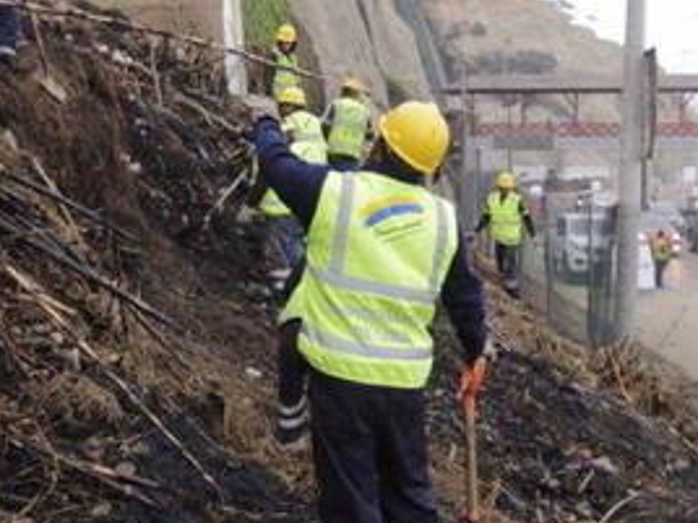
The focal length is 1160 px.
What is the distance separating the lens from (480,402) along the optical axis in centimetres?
749

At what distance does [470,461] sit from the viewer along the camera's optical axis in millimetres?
4467

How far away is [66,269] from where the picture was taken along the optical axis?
5.55 meters

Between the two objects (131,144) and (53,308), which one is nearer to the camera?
(53,308)

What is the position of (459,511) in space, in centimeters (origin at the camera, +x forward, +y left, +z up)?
(535, -52, -117)

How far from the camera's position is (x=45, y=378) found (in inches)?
185

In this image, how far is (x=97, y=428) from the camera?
4595mm

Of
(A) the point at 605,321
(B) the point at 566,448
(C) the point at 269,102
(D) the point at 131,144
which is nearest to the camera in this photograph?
(B) the point at 566,448

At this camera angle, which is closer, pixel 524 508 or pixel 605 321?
pixel 524 508

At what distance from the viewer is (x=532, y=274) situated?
17.3 metres

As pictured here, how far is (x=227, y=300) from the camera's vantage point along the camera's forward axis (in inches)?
297

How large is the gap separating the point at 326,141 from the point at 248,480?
436 cm

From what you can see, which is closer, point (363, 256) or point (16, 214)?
point (363, 256)

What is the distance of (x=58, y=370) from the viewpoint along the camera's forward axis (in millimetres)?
4805

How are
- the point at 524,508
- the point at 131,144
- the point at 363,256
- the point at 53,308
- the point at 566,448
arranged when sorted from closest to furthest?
the point at 363,256
the point at 53,308
the point at 524,508
the point at 566,448
the point at 131,144

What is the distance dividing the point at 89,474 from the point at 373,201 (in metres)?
1.47

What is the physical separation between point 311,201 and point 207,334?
292 centimetres

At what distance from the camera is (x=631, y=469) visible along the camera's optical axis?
7120mm

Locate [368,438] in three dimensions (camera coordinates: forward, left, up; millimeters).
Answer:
(3805, -66, -585)

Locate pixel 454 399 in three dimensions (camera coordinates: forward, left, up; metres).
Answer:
(7.36, -0.68, -0.89)

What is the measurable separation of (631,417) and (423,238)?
5003 mm

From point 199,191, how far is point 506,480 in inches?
136

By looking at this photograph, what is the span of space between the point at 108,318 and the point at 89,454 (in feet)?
3.47
